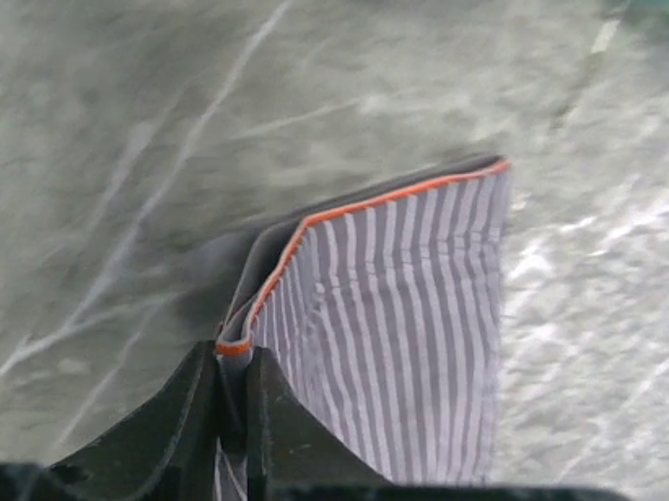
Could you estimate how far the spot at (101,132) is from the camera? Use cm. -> Maybe 16.4 cm.
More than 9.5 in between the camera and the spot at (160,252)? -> no
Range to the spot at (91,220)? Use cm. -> Roughly 17.2 cm from the viewpoint.
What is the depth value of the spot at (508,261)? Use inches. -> That's 10.3 in.
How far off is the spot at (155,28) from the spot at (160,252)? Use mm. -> About 63 mm apart.
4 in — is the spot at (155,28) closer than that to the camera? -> no
